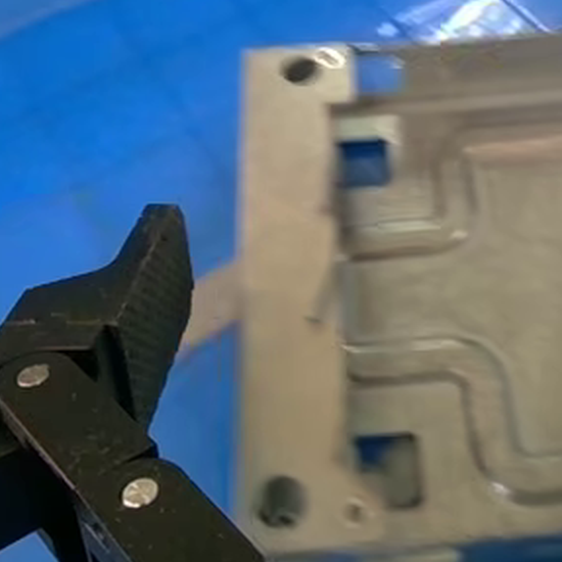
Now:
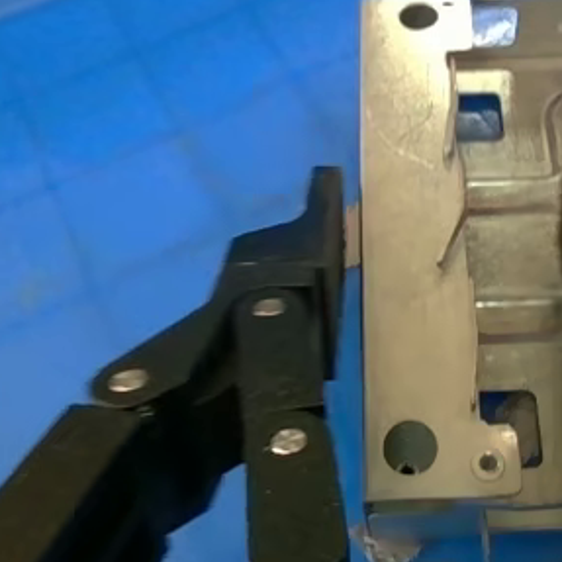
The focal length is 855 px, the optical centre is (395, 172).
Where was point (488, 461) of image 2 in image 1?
[352, 510]
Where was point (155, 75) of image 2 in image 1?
[54, 131]
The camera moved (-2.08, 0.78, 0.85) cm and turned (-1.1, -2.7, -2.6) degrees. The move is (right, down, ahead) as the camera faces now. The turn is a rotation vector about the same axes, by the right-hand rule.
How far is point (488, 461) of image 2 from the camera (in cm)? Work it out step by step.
In image 1: (352, 510)
Lens distortion: small
With the camera's turn undone = (352, 510) rotated by (1.1, 2.7, 2.6) degrees = (378, 489)
Disparity in x = 378 - 488 = -110 px
Pixels from centre = 378 - 395 = -17 px
Depth = (focal length * move right - pixels from centre * move ahead) / disparity = (855 * (-2.08) - (-17) * 0.85) / (-110) = (-1778.4 - (-14.45)) / (-110) = -1763.95 / (-110) = 16.0 cm
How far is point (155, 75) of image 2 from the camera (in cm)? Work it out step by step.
In image 1: (54, 131)
Lens distortion: small
With the camera's turn undone = (54, 131) rotated by (1.1, 2.7, 2.6) degrees = (102, 101)
Disparity in x = 102 - 155 = -53 px
Pixels from centre = 102 - 395 = -293 px
Depth = (focal length * move right - pixels from centre * move ahead) / disparity = (855 * (-2.08) - (-293) * 0.85) / (-53) = (-1778.4 - (-249.05)) / (-53) = -1529.35 / (-53) = 28.9 cm
